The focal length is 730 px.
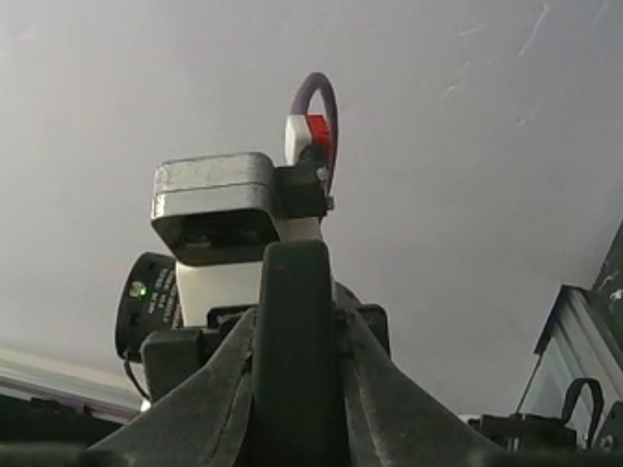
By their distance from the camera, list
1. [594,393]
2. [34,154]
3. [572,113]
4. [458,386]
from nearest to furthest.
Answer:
[594,393]
[572,113]
[34,154]
[458,386]

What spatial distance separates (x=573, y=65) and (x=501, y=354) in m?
0.351

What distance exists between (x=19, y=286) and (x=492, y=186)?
1.906 feet

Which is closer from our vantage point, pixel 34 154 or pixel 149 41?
pixel 149 41

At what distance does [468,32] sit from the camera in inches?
29.34

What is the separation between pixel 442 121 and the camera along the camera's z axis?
0.782 m

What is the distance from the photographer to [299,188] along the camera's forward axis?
0.807 feet

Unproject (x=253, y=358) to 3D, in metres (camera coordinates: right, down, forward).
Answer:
(-0.009, 0.018, 0.107)

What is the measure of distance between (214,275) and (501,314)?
65.2 centimetres

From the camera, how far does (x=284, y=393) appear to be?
0.101 metres

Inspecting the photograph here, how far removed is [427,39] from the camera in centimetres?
75.2

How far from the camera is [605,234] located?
812 millimetres

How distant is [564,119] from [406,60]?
180mm

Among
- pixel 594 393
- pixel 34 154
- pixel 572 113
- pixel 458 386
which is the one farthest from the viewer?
pixel 458 386

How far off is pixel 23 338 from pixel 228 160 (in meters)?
0.775

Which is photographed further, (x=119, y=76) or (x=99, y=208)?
(x=99, y=208)

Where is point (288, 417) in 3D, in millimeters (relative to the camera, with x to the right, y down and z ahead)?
(-3, 25, 97)

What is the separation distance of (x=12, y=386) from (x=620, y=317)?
72.0 cm

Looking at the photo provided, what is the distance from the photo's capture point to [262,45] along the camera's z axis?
766 millimetres

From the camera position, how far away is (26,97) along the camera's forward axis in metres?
0.806

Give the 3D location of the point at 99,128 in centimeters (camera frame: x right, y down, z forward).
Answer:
(-23.8, -11.8, 81.3)

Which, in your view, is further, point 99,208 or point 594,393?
point 99,208

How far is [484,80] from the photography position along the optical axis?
0.762 metres
